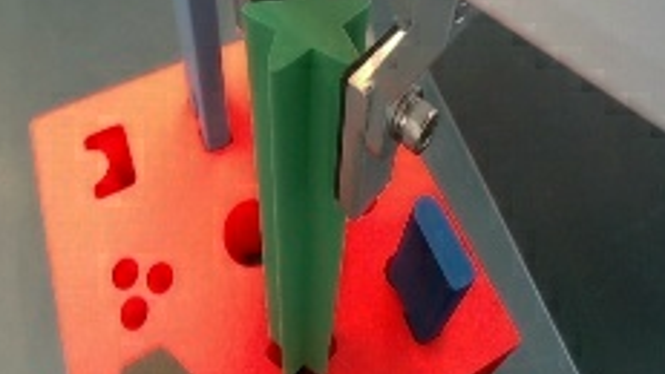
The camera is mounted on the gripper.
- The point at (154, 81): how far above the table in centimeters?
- 5.0 centimetres
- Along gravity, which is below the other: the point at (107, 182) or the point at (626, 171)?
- the point at (107, 182)
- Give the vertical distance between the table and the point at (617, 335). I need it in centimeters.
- 3.4 centimetres
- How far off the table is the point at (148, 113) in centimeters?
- 5.0 centimetres
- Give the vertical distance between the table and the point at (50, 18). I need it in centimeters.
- 0.0 centimetres
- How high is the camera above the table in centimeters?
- 28.1 centimetres
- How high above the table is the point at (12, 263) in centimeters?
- 0.0 centimetres
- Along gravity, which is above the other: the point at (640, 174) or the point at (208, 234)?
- the point at (640, 174)
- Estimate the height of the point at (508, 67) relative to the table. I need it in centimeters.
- 6.2 centimetres
